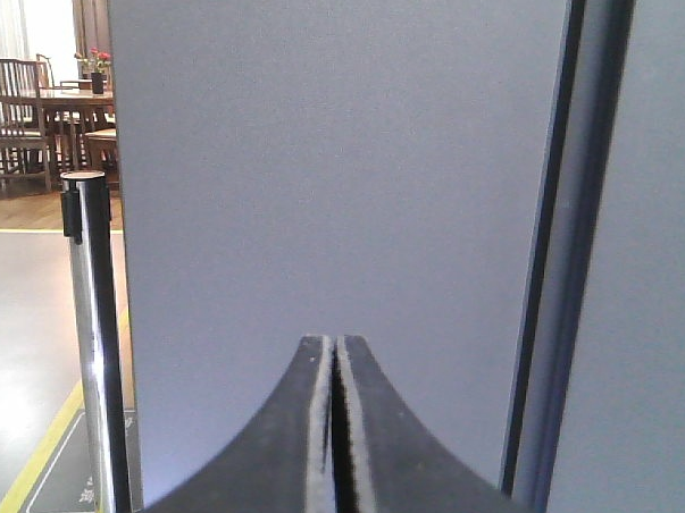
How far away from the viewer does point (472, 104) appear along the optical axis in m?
0.485

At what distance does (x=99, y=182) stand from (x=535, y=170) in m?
0.637

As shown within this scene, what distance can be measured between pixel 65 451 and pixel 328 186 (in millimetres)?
1460

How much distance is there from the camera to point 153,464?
552 millimetres

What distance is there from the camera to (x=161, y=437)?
0.545 metres

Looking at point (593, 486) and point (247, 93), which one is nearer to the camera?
point (247, 93)

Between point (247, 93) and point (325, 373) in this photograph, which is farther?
point (247, 93)

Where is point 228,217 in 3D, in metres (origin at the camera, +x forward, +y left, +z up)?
(0.489, 0.100, 0.034)

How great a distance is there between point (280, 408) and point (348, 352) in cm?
2.4

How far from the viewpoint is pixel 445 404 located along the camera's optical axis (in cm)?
57.3

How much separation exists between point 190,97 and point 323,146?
4.59 inches

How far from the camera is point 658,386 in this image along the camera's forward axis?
0.539 m

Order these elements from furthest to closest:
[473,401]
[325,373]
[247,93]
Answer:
[473,401] → [247,93] → [325,373]

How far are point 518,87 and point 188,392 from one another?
406 mm

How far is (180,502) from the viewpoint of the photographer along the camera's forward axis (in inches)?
2.46

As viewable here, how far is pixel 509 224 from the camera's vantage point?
0.528m

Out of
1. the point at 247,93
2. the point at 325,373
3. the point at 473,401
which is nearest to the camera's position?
the point at 325,373

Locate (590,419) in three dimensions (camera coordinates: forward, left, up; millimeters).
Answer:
(556, -238, -157)

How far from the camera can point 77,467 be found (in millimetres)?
1527

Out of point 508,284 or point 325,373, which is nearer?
point 325,373

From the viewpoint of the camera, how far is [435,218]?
1.684 ft

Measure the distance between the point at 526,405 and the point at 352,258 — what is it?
24.4cm

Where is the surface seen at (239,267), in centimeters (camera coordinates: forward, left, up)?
(50.3, 9.3, -1.0)
